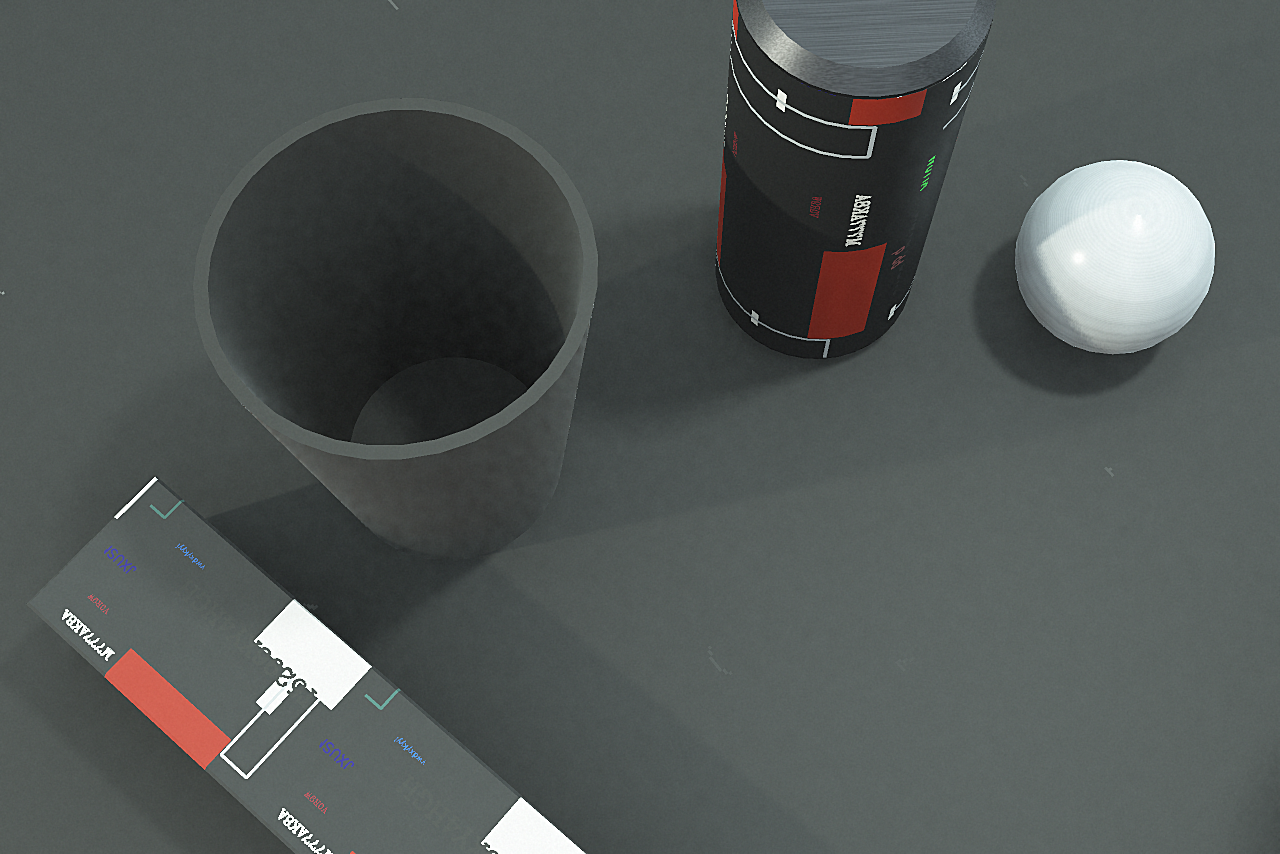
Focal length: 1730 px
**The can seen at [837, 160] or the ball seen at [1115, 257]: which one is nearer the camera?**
The can.

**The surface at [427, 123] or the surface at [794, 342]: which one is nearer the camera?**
The surface at [427, 123].

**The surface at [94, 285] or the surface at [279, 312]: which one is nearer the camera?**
The surface at [279, 312].

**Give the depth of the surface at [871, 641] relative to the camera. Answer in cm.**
Around 43.3 cm.

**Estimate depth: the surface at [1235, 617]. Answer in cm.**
Around 43.4 cm.

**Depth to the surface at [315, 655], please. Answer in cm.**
Around 39.6 cm.

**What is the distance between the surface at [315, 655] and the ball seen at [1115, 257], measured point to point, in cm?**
Around 21.4 cm.

